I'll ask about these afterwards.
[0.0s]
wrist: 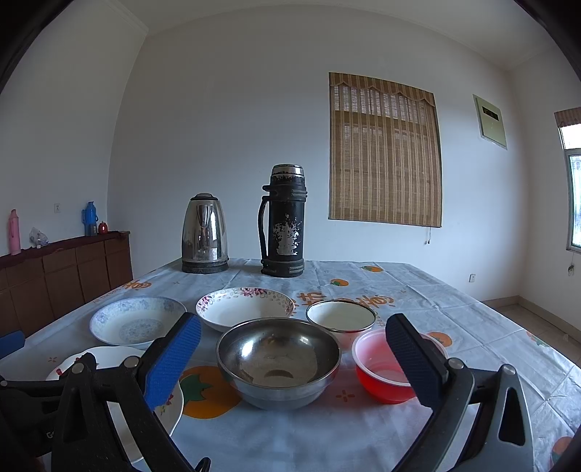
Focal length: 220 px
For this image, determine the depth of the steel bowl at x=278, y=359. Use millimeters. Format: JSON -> {"result_mm": 244}
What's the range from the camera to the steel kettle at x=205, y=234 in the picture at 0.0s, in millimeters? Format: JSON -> {"result_mm": 647}
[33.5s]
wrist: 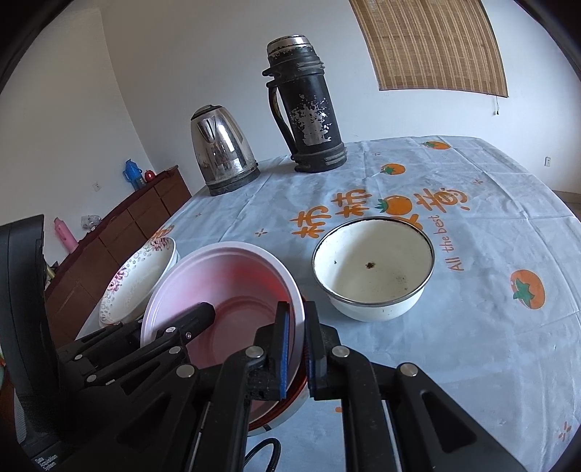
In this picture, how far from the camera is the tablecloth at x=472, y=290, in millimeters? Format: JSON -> {"result_mm": 160}
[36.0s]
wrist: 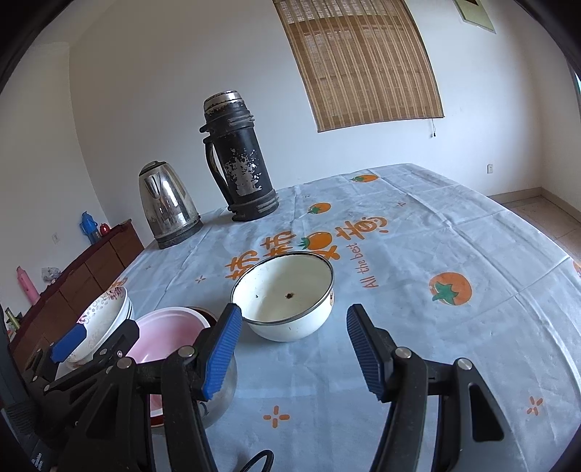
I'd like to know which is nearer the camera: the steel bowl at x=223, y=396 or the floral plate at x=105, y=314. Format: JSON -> {"result": "steel bowl"}
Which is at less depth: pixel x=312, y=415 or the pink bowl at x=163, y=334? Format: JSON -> {"result": "pixel x=312, y=415"}
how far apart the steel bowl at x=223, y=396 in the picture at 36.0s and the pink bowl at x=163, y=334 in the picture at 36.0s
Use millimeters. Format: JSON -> {"result_mm": 101}
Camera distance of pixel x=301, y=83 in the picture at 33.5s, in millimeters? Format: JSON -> {"result_mm": 362}
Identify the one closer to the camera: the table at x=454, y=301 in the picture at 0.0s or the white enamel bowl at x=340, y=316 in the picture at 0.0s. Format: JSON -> {"result": "white enamel bowl"}
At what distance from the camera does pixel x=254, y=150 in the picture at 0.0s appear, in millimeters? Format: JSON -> {"result_mm": 1823}
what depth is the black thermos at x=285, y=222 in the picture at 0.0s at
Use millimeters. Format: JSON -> {"result_mm": 627}
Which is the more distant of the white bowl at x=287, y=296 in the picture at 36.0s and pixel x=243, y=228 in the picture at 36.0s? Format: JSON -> {"result": "pixel x=243, y=228 in the picture at 36.0s"}
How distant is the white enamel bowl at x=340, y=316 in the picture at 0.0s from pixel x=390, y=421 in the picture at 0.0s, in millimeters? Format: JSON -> {"result_mm": 206}
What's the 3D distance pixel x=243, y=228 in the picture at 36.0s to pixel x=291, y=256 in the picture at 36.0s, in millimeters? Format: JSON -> {"result_mm": 280}
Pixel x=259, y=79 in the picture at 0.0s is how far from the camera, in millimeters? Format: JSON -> {"result_mm": 1692}
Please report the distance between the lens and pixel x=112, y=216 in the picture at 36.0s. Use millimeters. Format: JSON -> {"result_mm": 1982}
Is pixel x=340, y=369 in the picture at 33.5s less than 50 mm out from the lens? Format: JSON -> {"result": false}
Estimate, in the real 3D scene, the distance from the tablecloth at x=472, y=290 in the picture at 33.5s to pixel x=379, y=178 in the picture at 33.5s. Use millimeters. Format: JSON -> {"result_mm": 278}
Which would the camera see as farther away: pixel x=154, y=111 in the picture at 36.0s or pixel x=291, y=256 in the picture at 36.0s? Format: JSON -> {"result": "pixel x=154, y=111 in the picture at 36.0s"}
